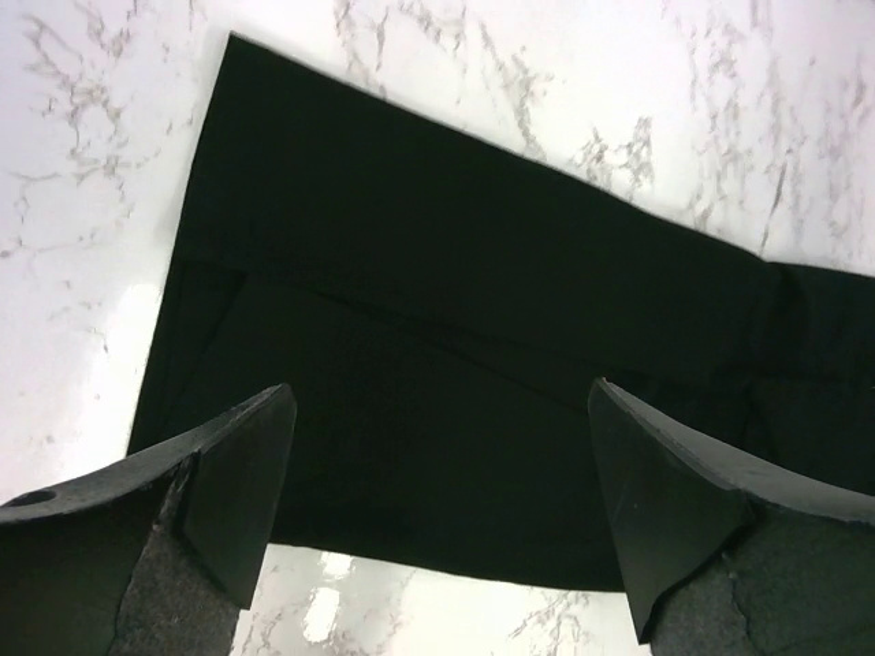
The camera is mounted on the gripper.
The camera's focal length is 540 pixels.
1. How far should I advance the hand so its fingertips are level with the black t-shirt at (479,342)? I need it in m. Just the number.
0.134
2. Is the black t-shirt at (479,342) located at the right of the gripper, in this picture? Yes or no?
yes
